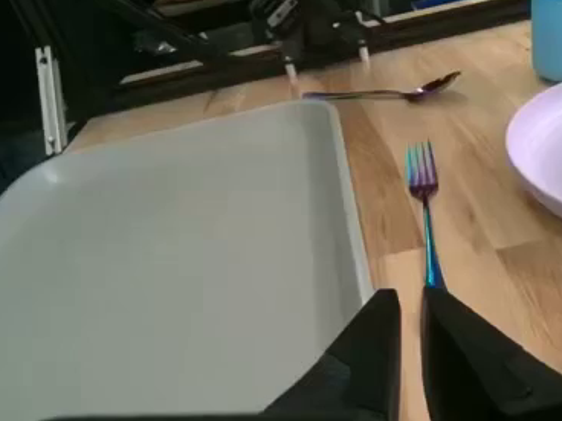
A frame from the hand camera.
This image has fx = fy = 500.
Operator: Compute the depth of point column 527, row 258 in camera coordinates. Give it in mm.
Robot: 300 millimeters
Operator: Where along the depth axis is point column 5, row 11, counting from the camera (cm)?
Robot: 76.8 centimeters
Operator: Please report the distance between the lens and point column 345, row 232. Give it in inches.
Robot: 13.9 inches
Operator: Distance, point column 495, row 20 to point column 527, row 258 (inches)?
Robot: 20.5 inches
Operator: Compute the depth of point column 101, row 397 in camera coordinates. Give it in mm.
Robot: 310 millimeters
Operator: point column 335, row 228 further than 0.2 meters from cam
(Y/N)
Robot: Y
